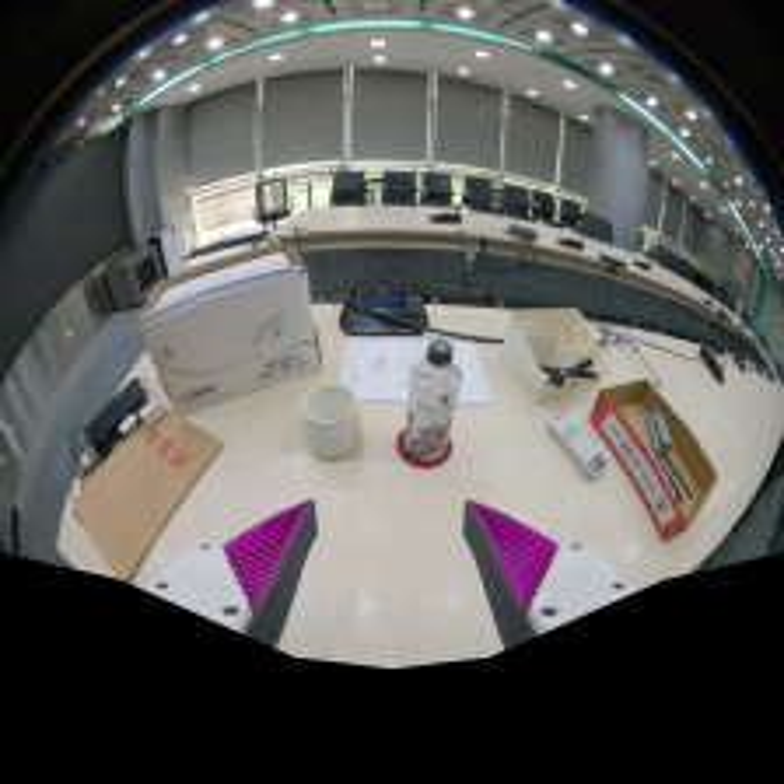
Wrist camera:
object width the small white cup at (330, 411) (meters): 0.08
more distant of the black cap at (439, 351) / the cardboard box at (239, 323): cardboard box
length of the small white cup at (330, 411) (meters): 0.11
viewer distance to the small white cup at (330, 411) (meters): 0.50
